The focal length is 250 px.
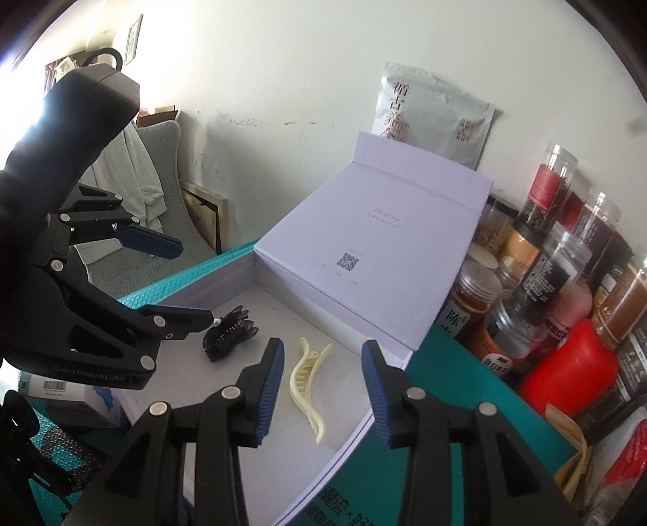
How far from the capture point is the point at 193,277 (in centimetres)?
33.1

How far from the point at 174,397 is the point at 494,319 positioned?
0.36 meters

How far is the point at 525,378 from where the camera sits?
24.3 cm

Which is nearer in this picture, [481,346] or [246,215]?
[481,346]

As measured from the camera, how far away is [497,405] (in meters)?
0.21

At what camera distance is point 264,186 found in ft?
2.07

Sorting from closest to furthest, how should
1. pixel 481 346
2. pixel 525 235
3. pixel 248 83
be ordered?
1. pixel 481 346
2. pixel 525 235
3. pixel 248 83

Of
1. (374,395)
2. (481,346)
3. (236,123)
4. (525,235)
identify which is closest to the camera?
(374,395)

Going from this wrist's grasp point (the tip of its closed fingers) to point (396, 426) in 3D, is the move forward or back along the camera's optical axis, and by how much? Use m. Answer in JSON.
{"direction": "back", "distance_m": 0.061}

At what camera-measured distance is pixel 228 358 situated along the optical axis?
0.809 ft

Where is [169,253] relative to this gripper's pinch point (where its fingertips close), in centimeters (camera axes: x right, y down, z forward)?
(-11.5, -5.6, 3.1)

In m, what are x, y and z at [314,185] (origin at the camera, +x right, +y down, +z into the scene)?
(-0.017, -0.214, 0.538)

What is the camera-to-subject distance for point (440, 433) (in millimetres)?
56

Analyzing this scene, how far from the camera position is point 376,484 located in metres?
0.17

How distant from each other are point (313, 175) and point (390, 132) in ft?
0.73

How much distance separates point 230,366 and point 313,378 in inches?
3.52

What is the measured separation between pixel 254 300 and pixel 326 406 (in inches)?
6.41

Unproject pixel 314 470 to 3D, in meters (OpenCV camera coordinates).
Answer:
(-0.006, 0.168, 0.172)

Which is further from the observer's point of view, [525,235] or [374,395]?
[525,235]

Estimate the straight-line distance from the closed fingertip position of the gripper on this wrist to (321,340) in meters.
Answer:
0.16

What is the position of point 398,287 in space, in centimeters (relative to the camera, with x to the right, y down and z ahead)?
(8.1, 0.8, 25.4)

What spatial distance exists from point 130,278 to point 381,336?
76.4cm

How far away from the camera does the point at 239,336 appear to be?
0.25 m

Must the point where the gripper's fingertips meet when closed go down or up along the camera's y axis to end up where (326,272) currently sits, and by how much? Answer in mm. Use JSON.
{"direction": "up", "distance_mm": 45}

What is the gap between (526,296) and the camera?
0.690ft

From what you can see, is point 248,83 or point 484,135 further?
point 248,83

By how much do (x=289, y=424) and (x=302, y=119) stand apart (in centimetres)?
55.7
